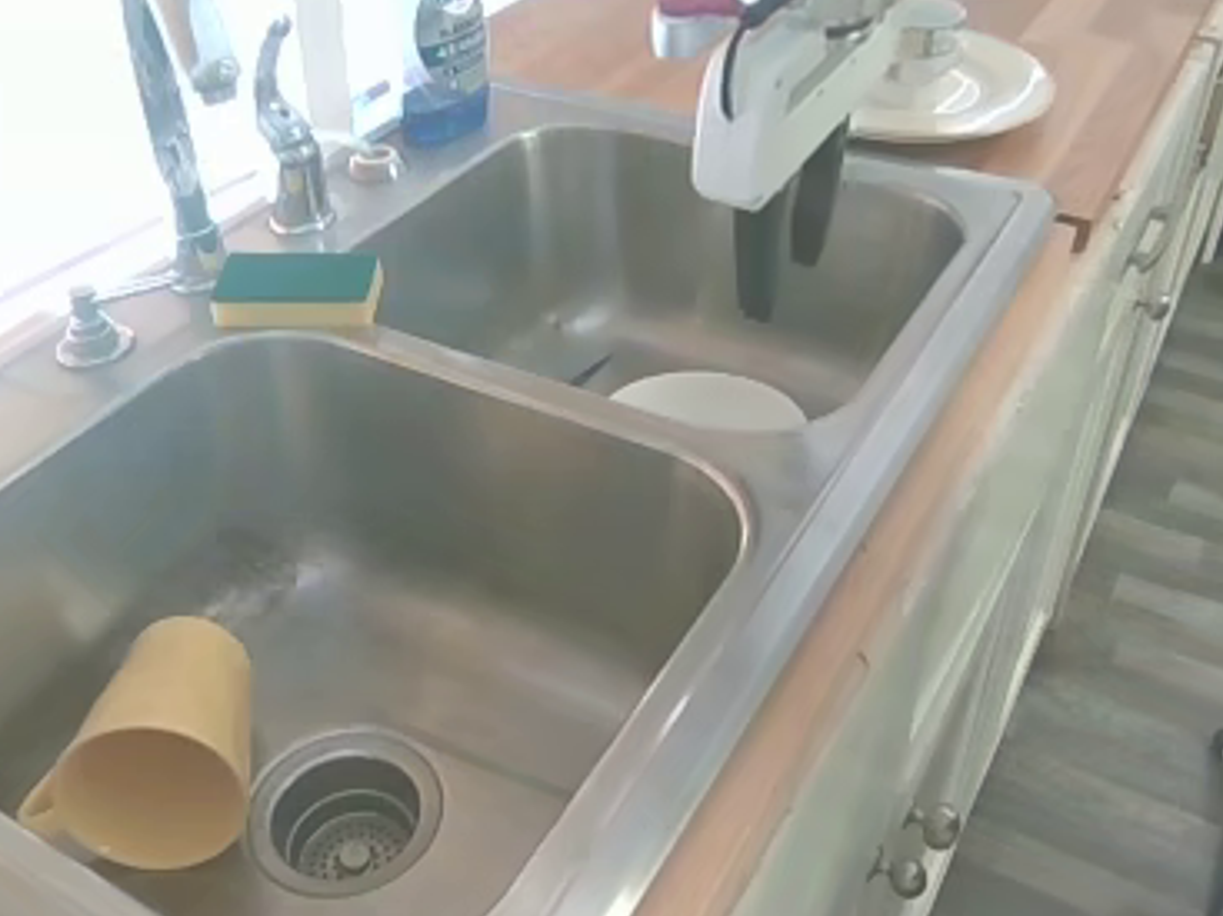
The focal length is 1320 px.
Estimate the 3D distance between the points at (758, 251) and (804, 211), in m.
0.086
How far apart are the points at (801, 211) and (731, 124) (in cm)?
17.5
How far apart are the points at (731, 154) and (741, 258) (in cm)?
10.3
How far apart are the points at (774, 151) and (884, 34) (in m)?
0.153
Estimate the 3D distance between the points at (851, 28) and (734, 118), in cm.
8.8
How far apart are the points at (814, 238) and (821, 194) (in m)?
0.030
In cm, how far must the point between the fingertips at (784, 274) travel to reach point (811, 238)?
3.5
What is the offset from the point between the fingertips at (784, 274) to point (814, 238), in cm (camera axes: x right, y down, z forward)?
2.1, -2.3, 1.7
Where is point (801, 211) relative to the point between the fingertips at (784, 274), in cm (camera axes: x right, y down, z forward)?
1.2, -3.8, 1.3
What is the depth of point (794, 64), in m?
0.620
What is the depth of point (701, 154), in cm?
63.2
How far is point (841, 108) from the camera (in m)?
0.704
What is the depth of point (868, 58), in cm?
72.0
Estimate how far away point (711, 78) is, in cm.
61.4
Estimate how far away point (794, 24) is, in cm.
63.2
